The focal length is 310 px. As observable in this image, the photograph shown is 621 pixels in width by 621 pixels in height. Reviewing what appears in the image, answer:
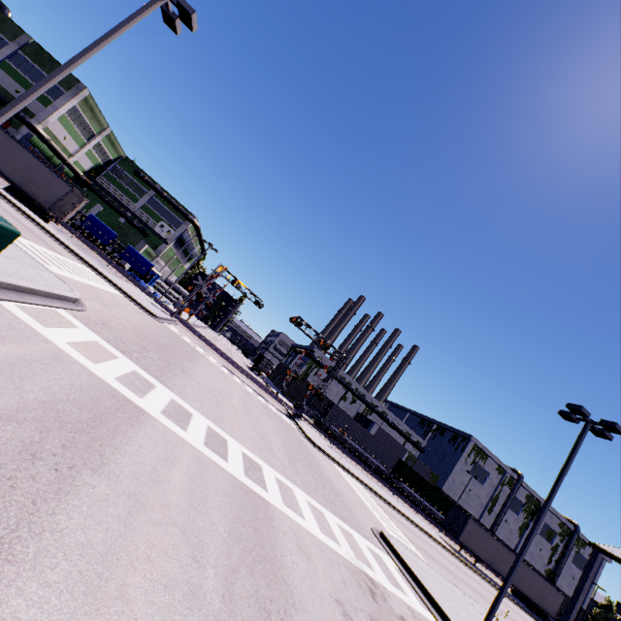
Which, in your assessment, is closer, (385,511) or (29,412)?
(29,412)

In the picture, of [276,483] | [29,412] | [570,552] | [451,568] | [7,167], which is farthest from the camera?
[570,552]

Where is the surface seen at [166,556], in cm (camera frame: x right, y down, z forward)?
(-183, 313, 395)

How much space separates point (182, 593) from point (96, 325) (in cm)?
961

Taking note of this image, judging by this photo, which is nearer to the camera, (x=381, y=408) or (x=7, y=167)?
(x=7, y=167)

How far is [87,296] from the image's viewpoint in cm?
1366

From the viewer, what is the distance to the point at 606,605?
57.0m

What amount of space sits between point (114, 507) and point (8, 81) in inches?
2264

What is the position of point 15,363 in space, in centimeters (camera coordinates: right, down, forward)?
(-500, 89, 525)

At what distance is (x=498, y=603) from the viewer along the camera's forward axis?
1256 centimetres

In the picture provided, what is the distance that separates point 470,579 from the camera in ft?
74.7

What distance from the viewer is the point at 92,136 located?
4703cm

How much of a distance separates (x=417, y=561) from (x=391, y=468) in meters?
32.5

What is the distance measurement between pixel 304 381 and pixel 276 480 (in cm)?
4987

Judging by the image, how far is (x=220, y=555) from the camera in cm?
473

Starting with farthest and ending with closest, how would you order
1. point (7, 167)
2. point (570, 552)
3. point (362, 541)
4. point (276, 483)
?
point (570, 552) > point (7, 167) > point (362, 541) > point (276, 483)

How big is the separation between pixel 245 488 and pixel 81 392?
433 cm

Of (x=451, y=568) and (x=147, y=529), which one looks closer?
(x=147, y=529)

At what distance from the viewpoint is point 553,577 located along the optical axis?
56719 mm

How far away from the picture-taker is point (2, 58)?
125ft

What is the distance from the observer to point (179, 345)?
2052 centimetres

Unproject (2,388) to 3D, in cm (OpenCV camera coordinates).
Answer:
(-444, 113, 448)

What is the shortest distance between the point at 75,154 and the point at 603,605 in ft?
389
